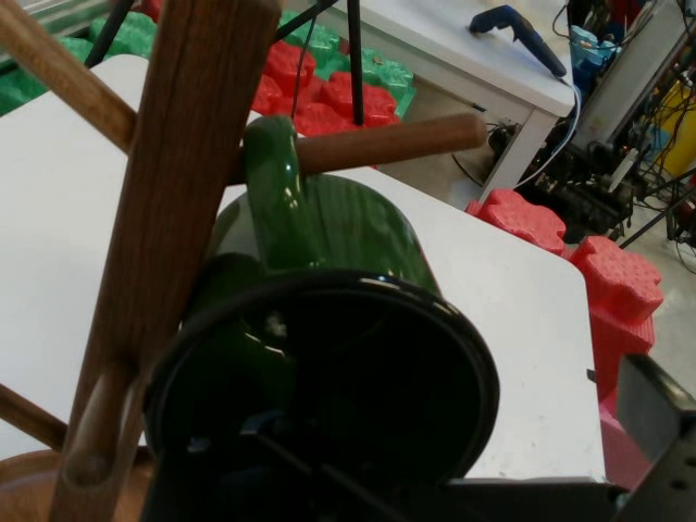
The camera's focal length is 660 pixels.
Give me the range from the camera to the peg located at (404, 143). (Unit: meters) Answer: 0.158
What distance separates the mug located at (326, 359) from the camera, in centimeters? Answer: 24.3
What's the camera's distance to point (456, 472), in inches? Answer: 7.3
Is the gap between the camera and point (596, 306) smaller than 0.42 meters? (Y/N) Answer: N
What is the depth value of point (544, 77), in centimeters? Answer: 130.8
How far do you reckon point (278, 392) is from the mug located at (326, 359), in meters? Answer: 0.024
